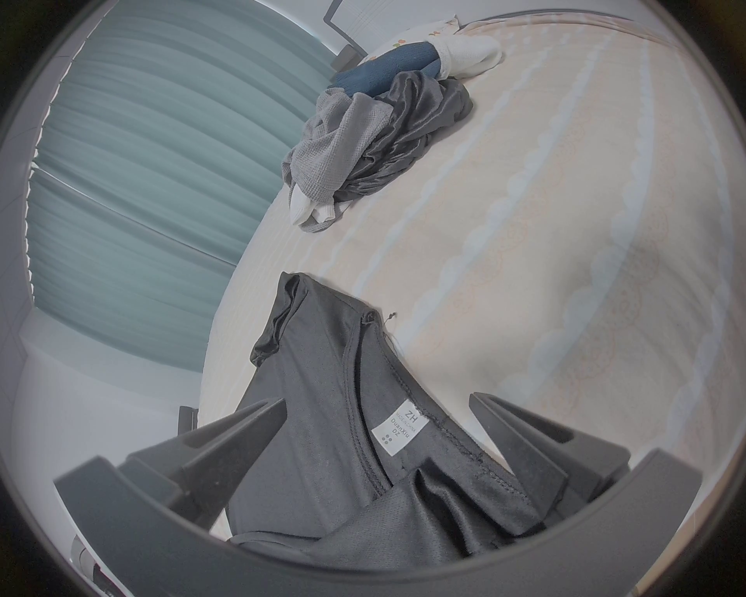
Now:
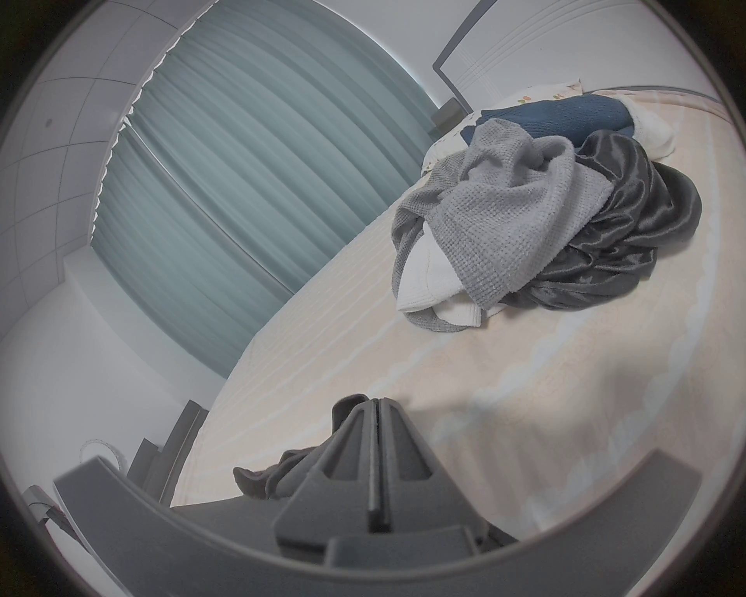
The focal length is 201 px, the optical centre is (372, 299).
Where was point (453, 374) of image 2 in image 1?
[325, 247]
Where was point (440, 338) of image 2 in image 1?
[321, 233]
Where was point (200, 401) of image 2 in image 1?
[190, 404]
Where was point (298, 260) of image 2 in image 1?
[231, 232]
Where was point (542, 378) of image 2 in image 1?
[359, 228]
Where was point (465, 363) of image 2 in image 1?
[330, 239]
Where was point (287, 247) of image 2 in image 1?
[218, 223]
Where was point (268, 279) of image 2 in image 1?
[209, 260]
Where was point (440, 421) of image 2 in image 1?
[320, 271]
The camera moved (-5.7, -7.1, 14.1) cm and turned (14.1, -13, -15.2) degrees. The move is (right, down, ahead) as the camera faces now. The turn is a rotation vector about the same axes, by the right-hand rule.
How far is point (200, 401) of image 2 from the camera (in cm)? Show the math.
Match in image 1: (190, 404)
Lens distortion: too large to triangulate
Depth by eye ≈ 164.9 cm
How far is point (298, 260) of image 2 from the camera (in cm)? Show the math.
Match in image 1: (231, 232)
Lens distortion: too large to triangulate
Depth by eye ≈ 144.0 cm
